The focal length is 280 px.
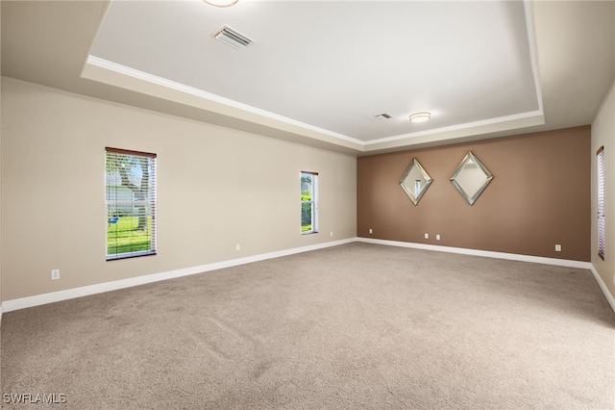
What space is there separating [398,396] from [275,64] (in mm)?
3375

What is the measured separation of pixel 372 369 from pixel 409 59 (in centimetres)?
311

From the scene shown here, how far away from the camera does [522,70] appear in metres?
3.45

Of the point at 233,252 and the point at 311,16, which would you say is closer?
the point at 311,16

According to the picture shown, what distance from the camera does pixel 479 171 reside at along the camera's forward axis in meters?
6.19

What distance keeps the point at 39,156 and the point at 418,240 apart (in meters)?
7.21

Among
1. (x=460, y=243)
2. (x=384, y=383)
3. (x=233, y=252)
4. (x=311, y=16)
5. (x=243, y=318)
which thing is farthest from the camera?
(x=460, y=243)

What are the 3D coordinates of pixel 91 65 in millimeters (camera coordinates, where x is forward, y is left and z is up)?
(3150, 2397, 1543)

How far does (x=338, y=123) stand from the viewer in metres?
5.82

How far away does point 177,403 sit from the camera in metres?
1.69

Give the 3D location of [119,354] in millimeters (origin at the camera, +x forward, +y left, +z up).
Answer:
(2229, 1476, -1174)

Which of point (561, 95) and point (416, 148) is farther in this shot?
point (416, 148)

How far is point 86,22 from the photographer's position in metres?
2.16

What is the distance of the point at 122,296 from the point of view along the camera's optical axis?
3.56 meters

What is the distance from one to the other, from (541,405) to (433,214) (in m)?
5.59

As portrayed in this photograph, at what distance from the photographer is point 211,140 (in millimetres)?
4957

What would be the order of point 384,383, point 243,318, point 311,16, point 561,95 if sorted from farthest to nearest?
point 561,95
point 243,318
point 311,16
point 384,383

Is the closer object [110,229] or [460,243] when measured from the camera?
[110,229]

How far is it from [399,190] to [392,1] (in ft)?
18.5

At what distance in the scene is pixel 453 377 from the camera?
1929 millimetres

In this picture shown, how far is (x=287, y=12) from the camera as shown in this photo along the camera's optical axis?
7.95 ft

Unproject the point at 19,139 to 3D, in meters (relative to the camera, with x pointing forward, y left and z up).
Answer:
(3.19, 3.24, 0.74)

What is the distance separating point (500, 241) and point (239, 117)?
18.9 ft
